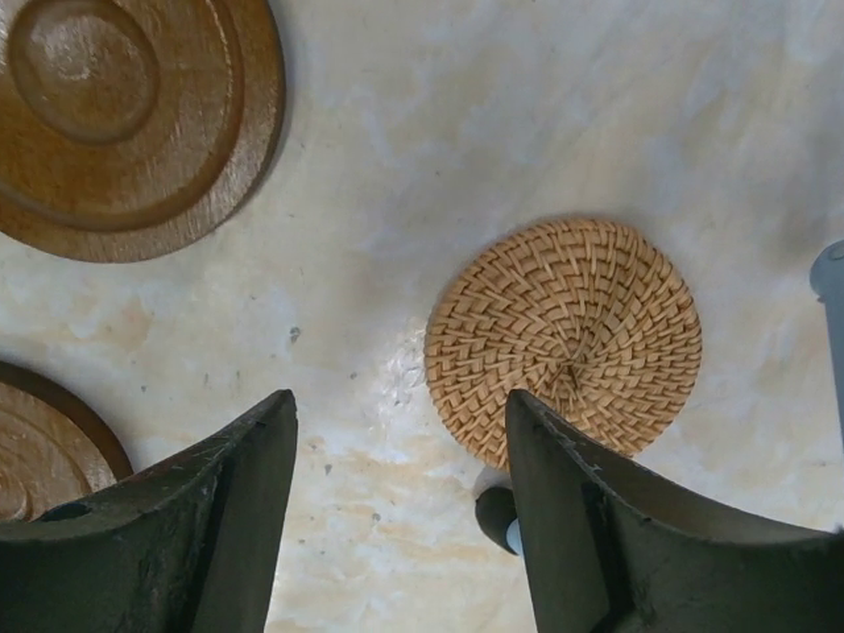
[INFO] the tan woven coaster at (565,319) separation from fingertips: 7.6 centimetres.
